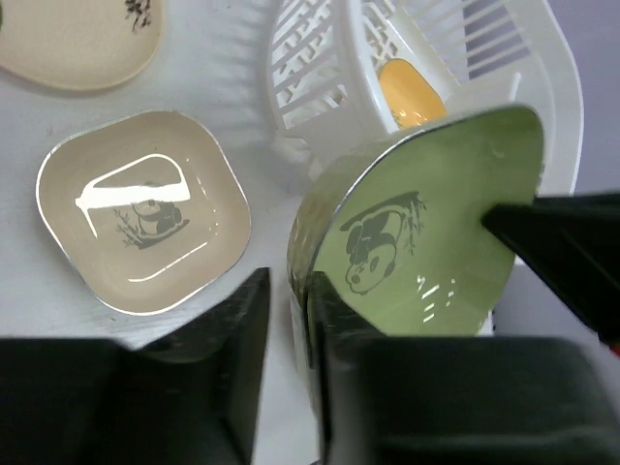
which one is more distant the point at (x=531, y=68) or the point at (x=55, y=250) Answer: The point at (x=531, y=68).
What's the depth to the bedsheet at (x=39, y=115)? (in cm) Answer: I can't tell, because I don't see any bedsheet.
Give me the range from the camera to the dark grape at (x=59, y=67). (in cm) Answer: This photo doesn't show any dark grape.
